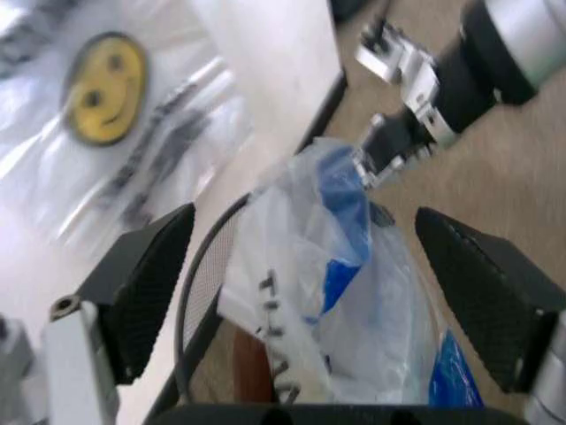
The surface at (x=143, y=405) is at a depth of 0.543 m.
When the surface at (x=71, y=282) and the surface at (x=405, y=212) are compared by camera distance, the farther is the surface at (x=405, y=212).
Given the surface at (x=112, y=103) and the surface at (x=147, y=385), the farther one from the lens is the surface at (x=147, y=385).
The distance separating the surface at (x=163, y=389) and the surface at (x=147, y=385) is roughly 0.041 m.
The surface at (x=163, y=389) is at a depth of 0.569 m.
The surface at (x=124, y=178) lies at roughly 0.395 m from the camera.
